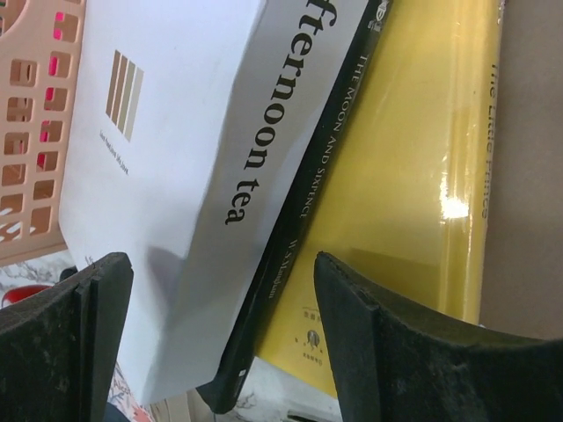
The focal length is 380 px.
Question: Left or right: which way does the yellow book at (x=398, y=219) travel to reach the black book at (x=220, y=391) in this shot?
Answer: left

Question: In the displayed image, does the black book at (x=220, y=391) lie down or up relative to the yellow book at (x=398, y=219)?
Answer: down

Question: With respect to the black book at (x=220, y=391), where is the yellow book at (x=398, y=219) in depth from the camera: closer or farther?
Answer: closer

